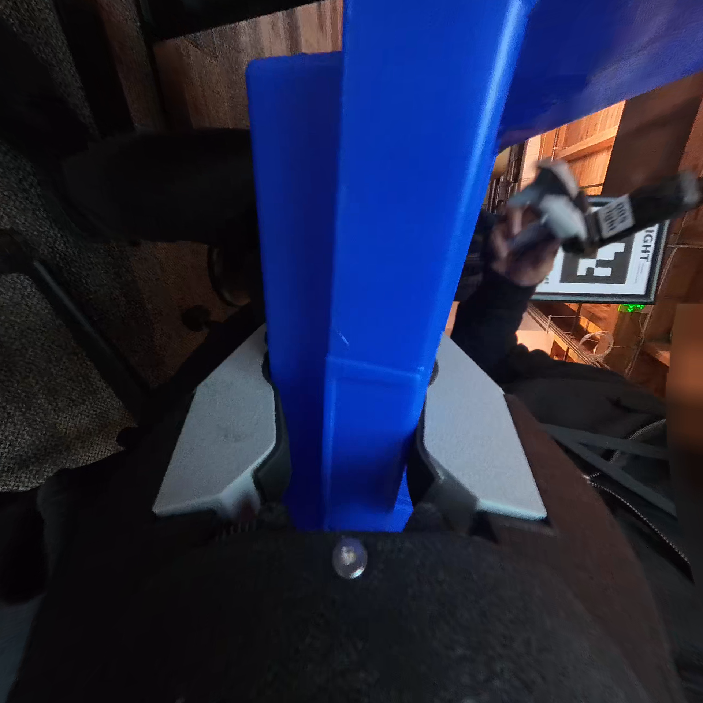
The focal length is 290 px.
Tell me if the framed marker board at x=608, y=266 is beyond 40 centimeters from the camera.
Yes.
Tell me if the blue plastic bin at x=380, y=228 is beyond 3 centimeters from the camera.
Yes.
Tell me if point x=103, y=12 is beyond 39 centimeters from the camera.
Yes.
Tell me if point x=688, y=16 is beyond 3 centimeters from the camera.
Yes.
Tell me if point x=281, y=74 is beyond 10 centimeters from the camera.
No.
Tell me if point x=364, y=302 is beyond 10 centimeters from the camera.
No.
